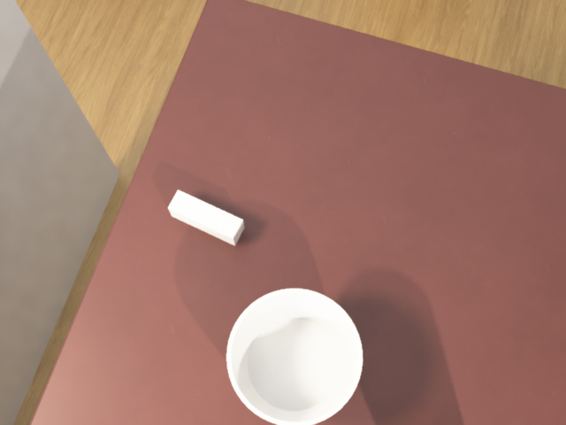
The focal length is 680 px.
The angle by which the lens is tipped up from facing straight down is 18 deg.
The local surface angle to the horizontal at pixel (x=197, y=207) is 0 deg.
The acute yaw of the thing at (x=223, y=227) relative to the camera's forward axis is 65 deg.
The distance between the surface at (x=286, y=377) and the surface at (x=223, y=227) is 14.7 centimeters.
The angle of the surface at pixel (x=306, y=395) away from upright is 90 deg.
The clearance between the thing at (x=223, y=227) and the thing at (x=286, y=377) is 7.4 centimeters.
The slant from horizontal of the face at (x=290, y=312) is 77 deg.
